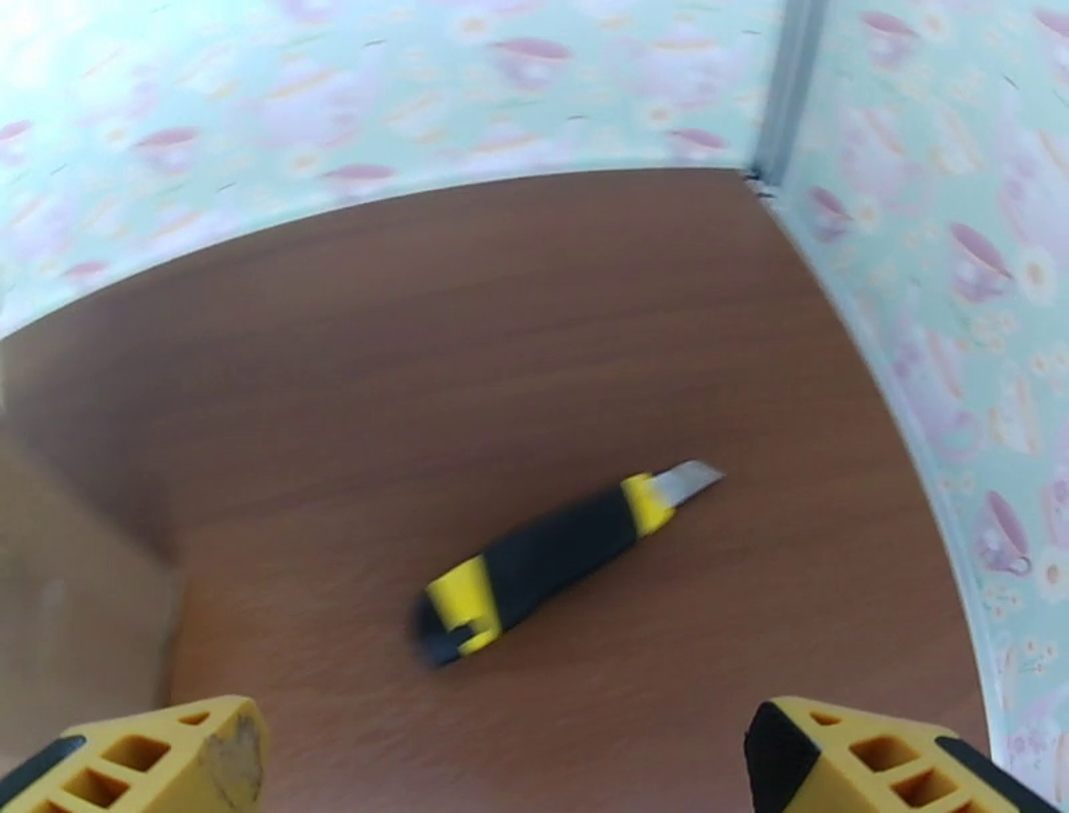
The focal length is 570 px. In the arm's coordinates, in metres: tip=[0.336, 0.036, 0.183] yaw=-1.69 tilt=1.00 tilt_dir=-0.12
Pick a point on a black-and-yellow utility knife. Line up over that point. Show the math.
Black-and-yellow utility knife: at (563, 560)
Spot straight below the gripper: (527, 734)
Error right in the picture ≈ 0.018 m
Error up in the picture ≈ 0.082 m
Picture right, in the arm's axes = (cos(yaw), sin(yaw)) = (cos(-1.69), sin(-1.69)) = (-0.119, -0.993)
Picture up, in the arm's axes = (-sin(yaw), cos(yaw)) = (0.993, -0.119)
Move = error right × picture right + error up × picture up = 0.018 × (-0.119, -0.993) + 0.082 × (0.993, -0.119) = (0.079, -0.028) m
Target = tip + move = (0.336, 0.036) + (0.079, -0.028) = (0.415, 0.008) m
Length of the move = √(0.079² + (-0.028)²) = 0.084 m
Lined up before the move (within 0.02 m)? 0.084 ≥ 0.02, so no
